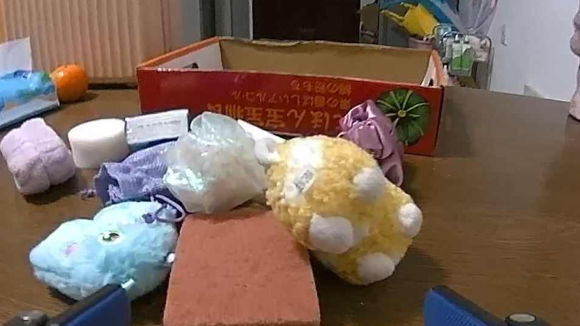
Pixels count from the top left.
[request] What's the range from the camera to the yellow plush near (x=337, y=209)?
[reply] 19.9 cm
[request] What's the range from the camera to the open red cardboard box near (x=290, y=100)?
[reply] 43.9 cm
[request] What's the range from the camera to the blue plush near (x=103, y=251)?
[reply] 22.2 cm
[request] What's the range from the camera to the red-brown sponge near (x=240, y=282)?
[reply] 21.0 cm
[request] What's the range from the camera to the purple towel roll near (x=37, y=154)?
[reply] 33.8 cm
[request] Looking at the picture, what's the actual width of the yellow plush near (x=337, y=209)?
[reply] 5.2 cm
